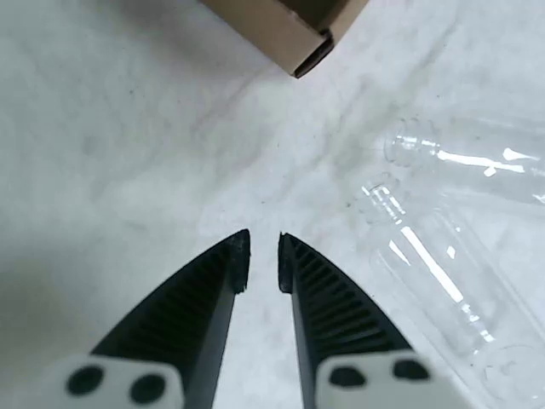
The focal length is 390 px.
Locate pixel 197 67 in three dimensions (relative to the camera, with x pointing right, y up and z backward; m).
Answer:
(-0.030, 0.055, -0.164)

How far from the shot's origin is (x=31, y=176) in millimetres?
158

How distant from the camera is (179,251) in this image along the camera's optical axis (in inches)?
6.69

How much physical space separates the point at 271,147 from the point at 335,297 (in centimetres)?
8.6

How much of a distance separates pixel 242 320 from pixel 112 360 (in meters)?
0.104

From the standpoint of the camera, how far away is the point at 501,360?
0.650 feet

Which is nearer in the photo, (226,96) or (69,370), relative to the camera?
(69,370)

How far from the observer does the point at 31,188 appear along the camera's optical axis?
0.158 metres

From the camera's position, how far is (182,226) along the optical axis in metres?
0.169

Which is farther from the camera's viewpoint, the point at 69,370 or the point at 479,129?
the point at 479,129

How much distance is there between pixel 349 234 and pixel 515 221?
8.6 centimetres

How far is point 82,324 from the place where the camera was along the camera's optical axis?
0.166 metres

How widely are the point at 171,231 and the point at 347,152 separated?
0.283 ft

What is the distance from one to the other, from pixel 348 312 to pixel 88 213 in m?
0.118

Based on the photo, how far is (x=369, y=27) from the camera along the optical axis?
0.570 feet

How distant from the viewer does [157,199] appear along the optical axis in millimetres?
166

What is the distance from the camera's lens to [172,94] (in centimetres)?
16.3

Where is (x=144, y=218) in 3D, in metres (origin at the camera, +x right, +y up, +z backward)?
(-0.053, -0.009, -0.166)

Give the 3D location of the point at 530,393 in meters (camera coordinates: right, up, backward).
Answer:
(0.139, -0.103, -0.203)

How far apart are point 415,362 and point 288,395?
0.407ft

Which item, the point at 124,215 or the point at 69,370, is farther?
the point at 124,215
